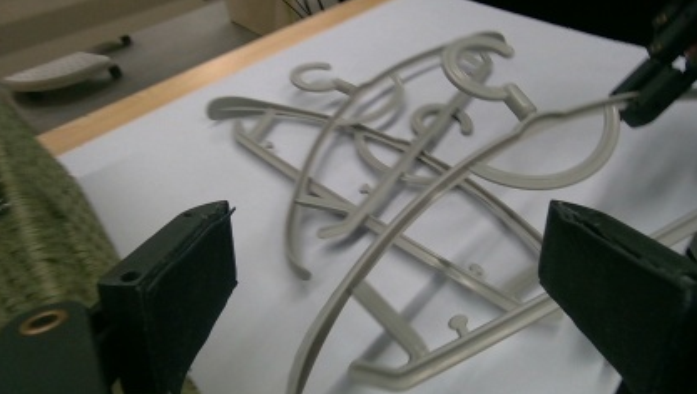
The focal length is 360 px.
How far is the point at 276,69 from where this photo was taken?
0.480 m

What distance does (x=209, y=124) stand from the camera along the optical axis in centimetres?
40.8

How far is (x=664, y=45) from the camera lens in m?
0.246

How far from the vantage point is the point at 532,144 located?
359 mm

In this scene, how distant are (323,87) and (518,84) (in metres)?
0.233

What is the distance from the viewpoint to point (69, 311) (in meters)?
0.061

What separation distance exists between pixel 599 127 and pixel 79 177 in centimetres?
53.1

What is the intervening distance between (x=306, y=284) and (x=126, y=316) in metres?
0.215

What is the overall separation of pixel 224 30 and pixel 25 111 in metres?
0.972

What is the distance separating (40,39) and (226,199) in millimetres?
1263

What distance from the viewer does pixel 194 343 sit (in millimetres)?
76

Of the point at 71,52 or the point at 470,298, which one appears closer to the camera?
the point at 470,298

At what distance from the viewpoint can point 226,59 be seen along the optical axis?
540mm

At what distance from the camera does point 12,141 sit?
9.40 inches

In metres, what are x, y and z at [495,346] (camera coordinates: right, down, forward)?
(0.095, 0.097, 0.233)

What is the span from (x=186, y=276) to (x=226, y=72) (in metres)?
0.502

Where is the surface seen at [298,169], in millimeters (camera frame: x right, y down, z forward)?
(-49, -27, 353)

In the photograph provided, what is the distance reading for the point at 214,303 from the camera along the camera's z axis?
85 millimetres

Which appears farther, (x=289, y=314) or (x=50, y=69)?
(x=50, y=69)

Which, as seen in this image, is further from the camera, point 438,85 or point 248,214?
point 438,85

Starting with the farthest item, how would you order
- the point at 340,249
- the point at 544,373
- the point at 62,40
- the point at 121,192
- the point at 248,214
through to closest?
the point at 62,40 > the point at 121,192 > the point at 248,214 > the point at 340,249 > the point at 544,373

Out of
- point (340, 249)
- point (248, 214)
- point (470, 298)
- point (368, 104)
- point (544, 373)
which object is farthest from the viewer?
point (368, 104)

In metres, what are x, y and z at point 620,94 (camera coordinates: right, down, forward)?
(0.193, -0.073, 0.254)
